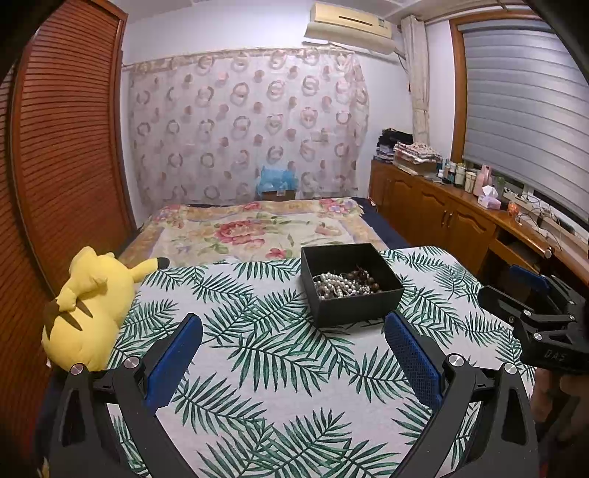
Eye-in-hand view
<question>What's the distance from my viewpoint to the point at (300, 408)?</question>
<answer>0.2 metres</answer>
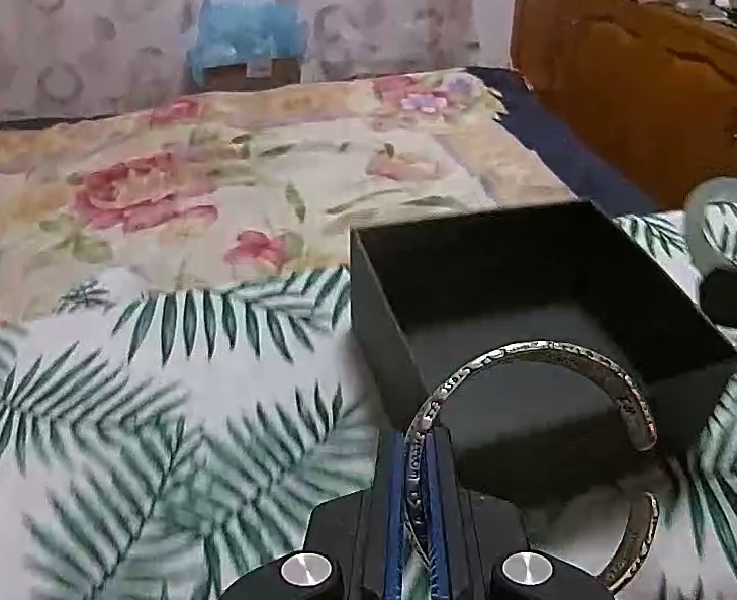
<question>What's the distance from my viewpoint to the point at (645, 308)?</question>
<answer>0.3 metres</answer>
